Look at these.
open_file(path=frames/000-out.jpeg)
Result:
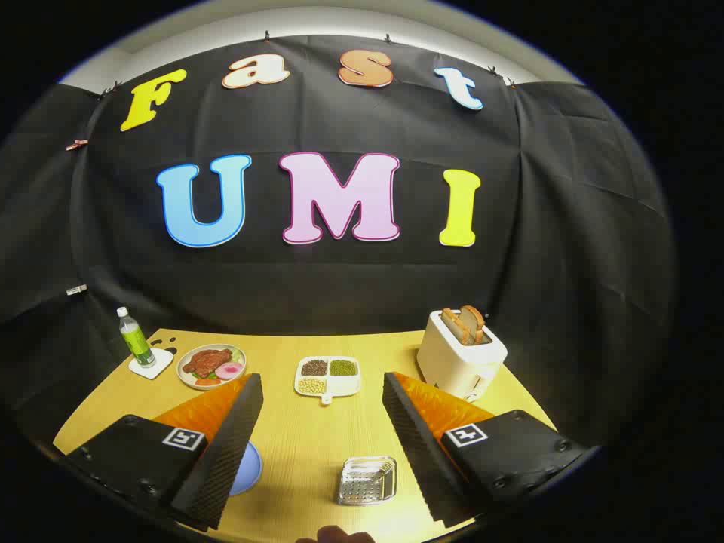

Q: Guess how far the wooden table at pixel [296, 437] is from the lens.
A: 36.1cm
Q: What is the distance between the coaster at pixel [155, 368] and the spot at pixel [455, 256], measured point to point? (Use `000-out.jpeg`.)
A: 106.0cm
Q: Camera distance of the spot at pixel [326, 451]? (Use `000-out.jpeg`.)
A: 33.3cm
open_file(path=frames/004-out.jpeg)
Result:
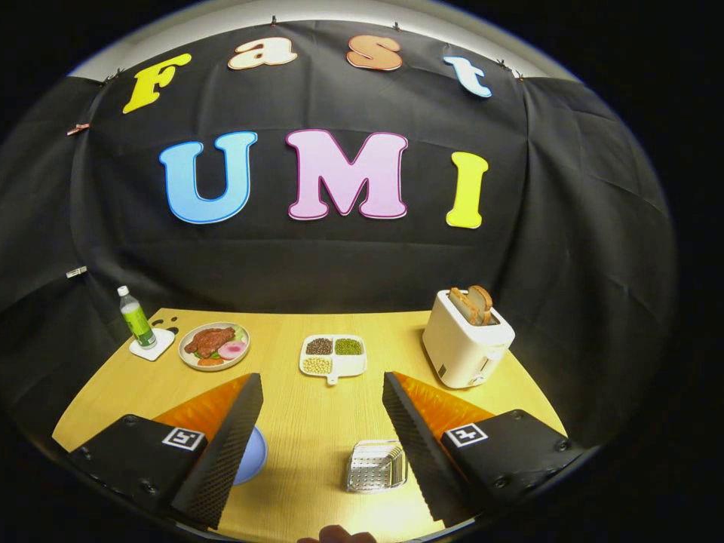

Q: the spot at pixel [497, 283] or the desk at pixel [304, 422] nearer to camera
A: the desk at pixel [304, 422]
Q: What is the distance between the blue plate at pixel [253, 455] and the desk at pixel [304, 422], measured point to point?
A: 12.6cm
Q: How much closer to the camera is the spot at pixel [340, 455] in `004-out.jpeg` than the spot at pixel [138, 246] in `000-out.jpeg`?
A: 30.0cm
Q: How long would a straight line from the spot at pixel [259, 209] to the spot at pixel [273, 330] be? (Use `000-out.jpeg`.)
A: 46.9cm
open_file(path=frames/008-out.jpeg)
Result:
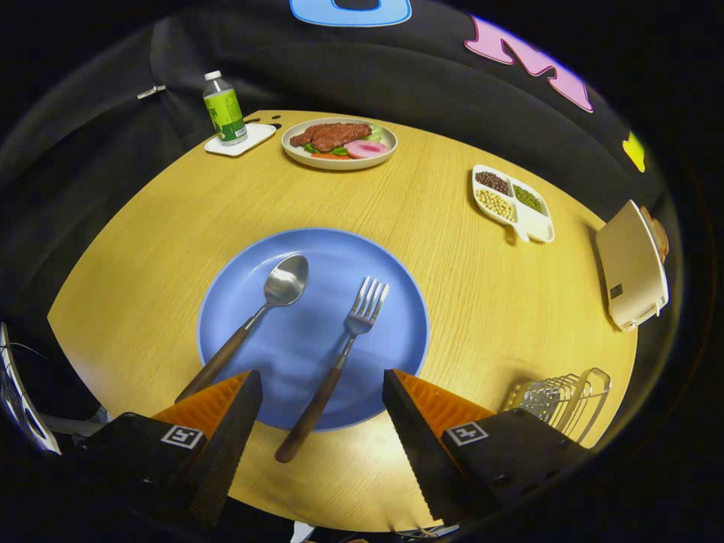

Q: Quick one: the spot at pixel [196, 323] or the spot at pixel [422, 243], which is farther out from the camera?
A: the spot at pixel [422, 243]
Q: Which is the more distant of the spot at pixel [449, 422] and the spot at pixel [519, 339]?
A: the spot at pixel [519, 339]
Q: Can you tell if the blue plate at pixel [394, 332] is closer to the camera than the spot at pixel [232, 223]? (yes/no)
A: yes
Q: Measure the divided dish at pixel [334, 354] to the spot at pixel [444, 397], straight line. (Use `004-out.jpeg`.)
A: 49.9cm
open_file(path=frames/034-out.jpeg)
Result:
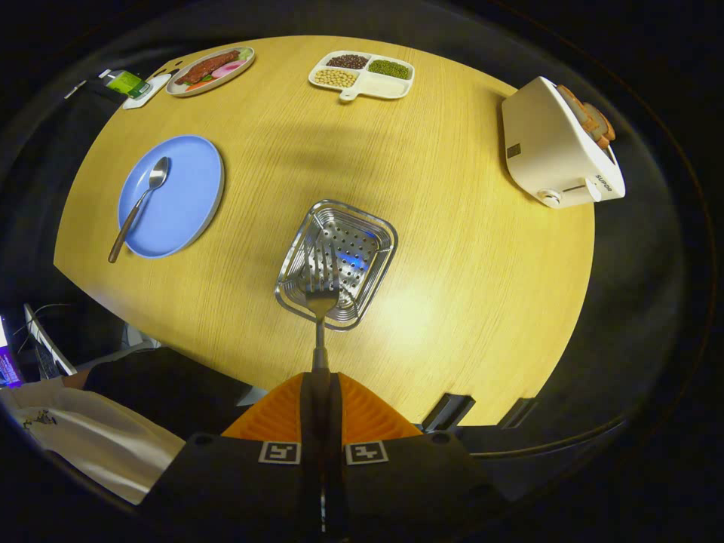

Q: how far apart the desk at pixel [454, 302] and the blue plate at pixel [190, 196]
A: 38.4cm
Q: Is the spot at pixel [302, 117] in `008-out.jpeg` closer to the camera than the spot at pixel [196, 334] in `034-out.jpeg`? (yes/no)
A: no
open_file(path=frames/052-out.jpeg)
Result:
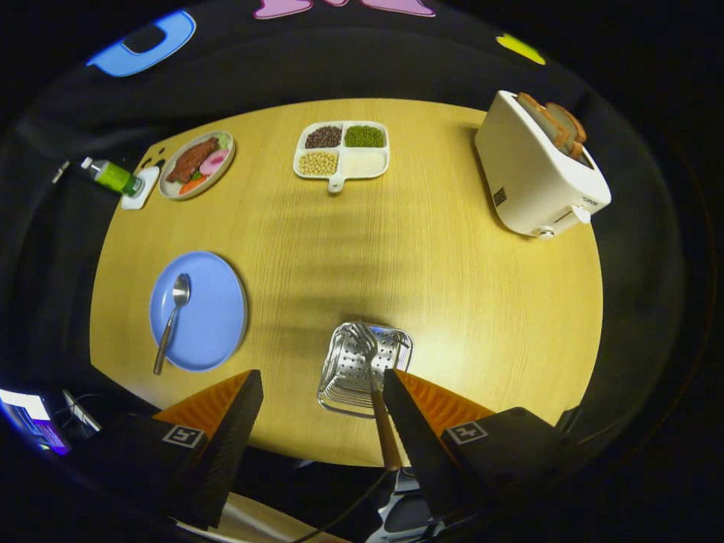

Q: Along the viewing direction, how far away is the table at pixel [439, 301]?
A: 30.3cm
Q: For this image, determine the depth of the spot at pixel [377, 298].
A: 31.3cm
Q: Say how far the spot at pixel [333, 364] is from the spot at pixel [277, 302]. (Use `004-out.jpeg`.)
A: 36.5cm
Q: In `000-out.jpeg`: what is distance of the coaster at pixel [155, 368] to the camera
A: 47.9cm
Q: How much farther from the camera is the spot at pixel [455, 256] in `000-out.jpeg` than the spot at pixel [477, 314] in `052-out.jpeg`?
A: 53.9cm
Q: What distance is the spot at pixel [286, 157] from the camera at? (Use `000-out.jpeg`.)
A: 62.3cm
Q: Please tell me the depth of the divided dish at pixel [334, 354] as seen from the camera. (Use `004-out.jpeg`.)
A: 56.8cm
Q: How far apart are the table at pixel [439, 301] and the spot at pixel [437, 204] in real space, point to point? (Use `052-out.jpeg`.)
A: 15.9cm
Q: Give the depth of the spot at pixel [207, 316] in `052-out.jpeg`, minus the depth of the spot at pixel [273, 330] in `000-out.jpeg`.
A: -46.9cm
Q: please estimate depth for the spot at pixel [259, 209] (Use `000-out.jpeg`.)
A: 65.9cm
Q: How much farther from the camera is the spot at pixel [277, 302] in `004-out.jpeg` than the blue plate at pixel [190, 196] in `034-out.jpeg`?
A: 52.1cm
